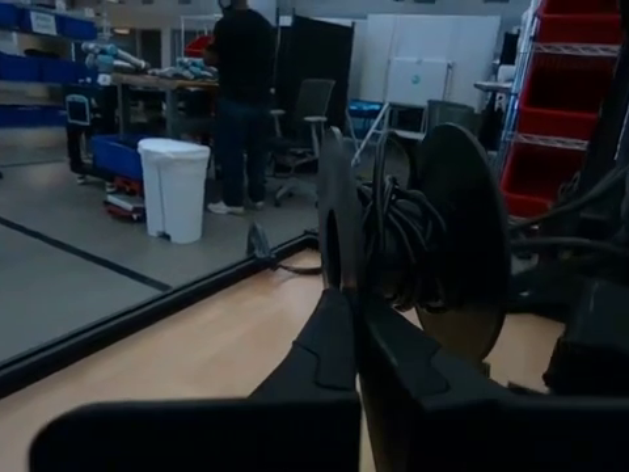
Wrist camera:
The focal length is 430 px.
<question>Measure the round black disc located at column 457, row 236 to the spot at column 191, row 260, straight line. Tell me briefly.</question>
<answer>Somewhere around 2.58m.</answer>
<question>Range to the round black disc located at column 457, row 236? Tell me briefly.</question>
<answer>Looks like 0.12m.</answer>
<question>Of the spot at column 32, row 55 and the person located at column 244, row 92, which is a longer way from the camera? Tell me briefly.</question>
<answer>The spot at column 32, row 55 lies farther out.</answer>
